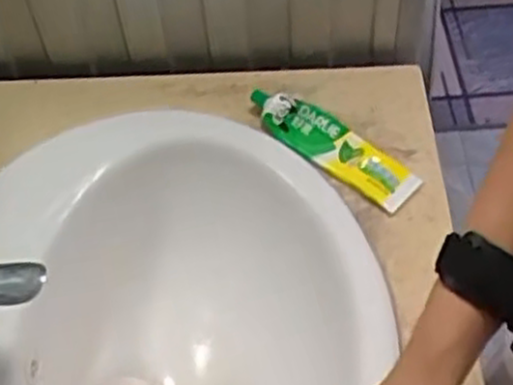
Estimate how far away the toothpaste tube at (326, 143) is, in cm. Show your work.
Edges: (251, 92), (410, 197)
Actual span ~ 20.6 cm
Span in pixels = sqrt((410 - 251)**2 + (197 - 92)**2) = 191 px
Focal length ~ 770 px
Depth = focal length * actual span / span in pixels = 770 * 20.6 / 191 = 83.0 cm
